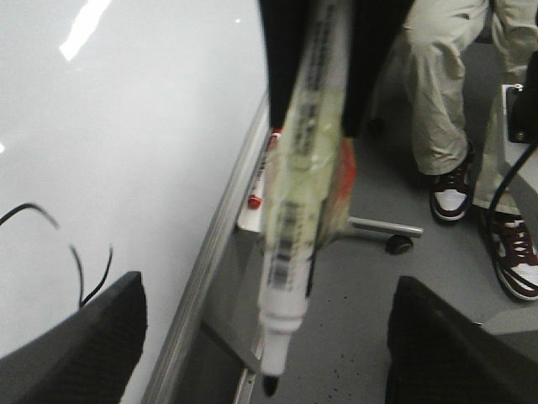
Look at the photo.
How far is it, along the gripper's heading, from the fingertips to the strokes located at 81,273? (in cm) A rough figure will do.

12 cm

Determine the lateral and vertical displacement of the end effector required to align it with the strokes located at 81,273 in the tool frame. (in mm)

Left: 110 mm, then down: 64 mm

